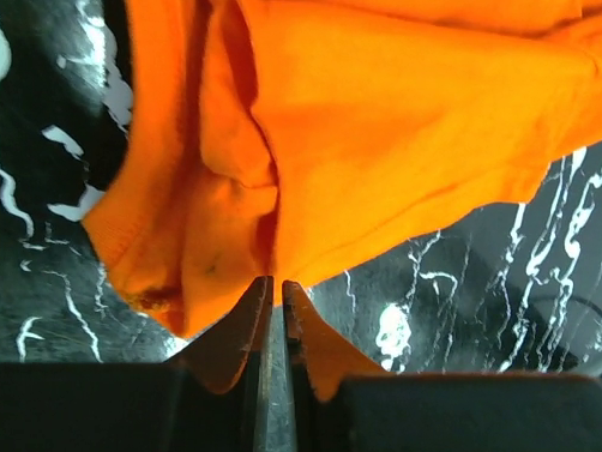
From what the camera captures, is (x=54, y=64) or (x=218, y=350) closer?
(x=218, y=350)

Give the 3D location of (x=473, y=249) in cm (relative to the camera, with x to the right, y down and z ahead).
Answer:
(9.9, 1.4, 27.2)

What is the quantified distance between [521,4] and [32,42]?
7.24 inches

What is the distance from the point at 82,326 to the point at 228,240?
62 millimetres

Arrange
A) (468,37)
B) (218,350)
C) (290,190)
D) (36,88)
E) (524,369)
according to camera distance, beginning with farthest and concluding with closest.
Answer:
(524,369)
(468,37)
(290,190)
(36,88)
(218,350)

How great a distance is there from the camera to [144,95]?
0.422 ft

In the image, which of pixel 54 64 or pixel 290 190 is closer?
pixel 54 64

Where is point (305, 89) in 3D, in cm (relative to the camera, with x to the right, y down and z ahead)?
(0.1, -4.1, 14.1)

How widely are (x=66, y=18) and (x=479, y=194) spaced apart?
189mm

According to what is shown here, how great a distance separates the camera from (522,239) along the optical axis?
0.298m

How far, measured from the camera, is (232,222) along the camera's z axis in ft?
0.477

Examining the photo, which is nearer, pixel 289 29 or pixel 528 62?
pixel 289 29

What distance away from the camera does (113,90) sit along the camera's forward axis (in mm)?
133

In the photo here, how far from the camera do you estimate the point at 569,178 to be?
296 millimetres

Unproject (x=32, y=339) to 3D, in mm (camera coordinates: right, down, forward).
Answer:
(-90, 38, 152)

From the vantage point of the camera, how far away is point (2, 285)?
13.9 cm

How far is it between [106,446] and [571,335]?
0.476m

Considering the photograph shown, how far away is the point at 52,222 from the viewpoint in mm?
139

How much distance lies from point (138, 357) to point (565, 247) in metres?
0.300

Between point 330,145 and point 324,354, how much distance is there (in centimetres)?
8.2

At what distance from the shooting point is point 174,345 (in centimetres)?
18.5

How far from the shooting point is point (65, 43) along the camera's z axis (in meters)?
0.122

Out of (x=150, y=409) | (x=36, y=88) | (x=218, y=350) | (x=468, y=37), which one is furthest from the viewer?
(x=468, y=37)
